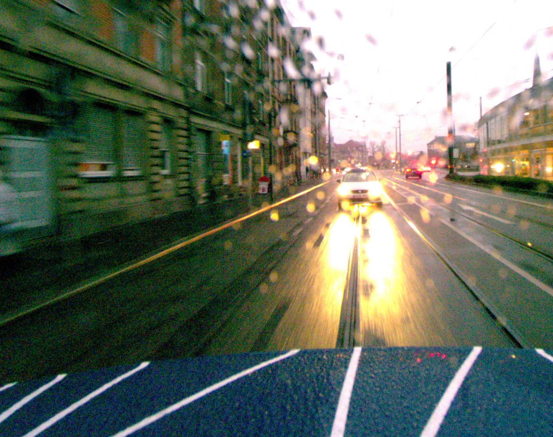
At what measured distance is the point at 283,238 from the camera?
29.5 feet

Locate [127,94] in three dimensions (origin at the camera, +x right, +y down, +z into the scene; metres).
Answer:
(-4.23, -3.73, 11.37)

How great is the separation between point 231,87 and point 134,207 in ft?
33.7

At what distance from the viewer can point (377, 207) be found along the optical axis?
14.0 meters

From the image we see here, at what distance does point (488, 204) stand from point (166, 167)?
12.5 m

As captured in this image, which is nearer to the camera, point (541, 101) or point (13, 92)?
point (13, 92)

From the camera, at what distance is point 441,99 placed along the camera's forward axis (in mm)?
19963

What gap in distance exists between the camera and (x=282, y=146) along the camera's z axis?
97.2 ft

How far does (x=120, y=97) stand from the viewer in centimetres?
1116

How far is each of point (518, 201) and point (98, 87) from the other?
15144 millimetres

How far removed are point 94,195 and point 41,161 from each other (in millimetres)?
1514

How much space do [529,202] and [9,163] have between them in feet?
52.6

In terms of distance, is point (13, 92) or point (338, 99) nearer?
point (13, 92)

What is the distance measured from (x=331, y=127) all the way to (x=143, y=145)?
2335 inches

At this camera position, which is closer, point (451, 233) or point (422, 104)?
point (451, 233)

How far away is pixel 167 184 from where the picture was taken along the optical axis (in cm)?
1382

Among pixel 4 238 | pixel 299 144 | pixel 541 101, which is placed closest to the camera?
pixel 4 238

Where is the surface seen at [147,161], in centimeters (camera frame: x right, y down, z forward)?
(-396, -193, 1254)

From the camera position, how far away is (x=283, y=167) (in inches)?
1243

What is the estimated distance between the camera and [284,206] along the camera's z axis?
16.6 m

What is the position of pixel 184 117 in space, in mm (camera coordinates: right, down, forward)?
(-3386, -3977, 14492)

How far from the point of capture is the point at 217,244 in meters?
8.95

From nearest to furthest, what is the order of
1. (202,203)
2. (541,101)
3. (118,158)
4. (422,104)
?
(118,158) → (202,203) → (422,104) → (541,101)
